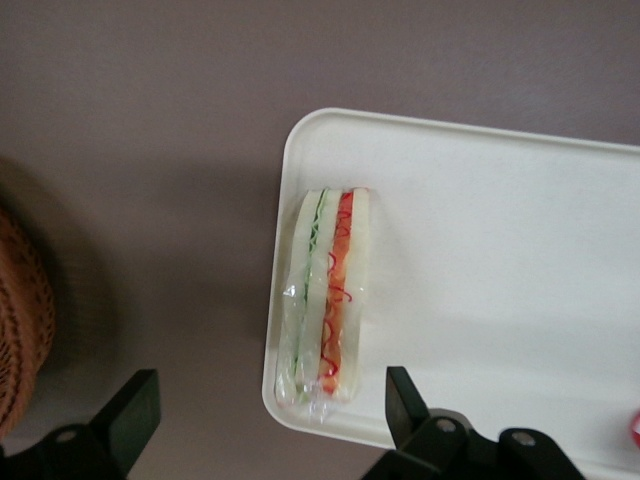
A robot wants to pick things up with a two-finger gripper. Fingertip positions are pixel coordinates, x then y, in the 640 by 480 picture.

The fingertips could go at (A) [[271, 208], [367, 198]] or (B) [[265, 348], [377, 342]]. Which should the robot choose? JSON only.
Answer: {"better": "B", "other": "slips"}

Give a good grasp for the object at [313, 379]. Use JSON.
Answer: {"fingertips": [[258, 339], [384, 349]]}

